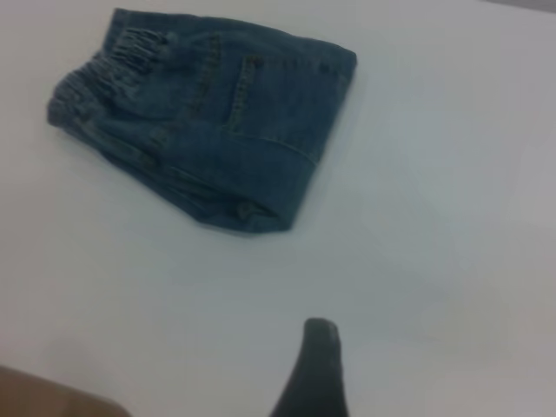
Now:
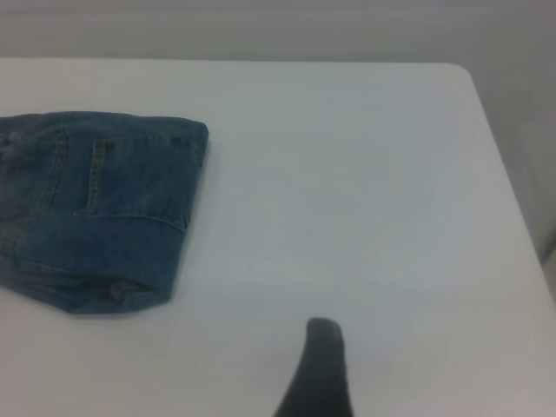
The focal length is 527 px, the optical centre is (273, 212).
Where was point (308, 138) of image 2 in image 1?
[463, 88]
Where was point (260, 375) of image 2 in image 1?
[363, 324]
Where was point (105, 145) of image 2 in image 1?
[255, 61]
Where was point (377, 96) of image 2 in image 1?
[551, 54]
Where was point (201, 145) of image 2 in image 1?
[348, 77]
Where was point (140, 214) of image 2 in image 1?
[277, 139]
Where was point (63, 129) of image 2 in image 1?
[217, 37]
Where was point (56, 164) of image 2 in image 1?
[205, 72]
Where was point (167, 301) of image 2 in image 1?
[286, 230]
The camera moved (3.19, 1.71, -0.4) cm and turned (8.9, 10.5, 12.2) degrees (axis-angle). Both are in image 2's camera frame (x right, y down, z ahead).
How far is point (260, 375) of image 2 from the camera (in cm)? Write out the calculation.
In image 1: (363, 324)
Lens distortion: small
Corrected for the turn = (363, 324) rotated by (-8.9, -10.5, -12.2) degrees = (299, 398)
Shift in x = 299 - 260 = 39 px
Pixels from centre = 299 - 273 = 26 px
Depth = (focal length * move right - pixels from centre * move ahead) / shift = (527 * 3.19 - 26 * (-0.4)) / 39 = (1681.13 - (-10.4)) / 39 = 1691.53 / 39 = 43.4 cm
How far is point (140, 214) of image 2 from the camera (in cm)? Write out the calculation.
In image 1: (277, 139)
Lens distortion: small
Corrected for the turn = (277, 139) rotated by (-8.9, -10.5, -12.2) degrees = (173, 232)
Shift in x = 173 - 140 = 33 px
Pixels from centre = 173 - 273 = -100 px
Depth = (focal length * move right - pixels from centre * move ahead) / shift = (527 * 3.19 - (-100) * (-0.4)) / 33 = (1681.13 - 40) / 33 = 1641.13 / 33 = 49.7 cm
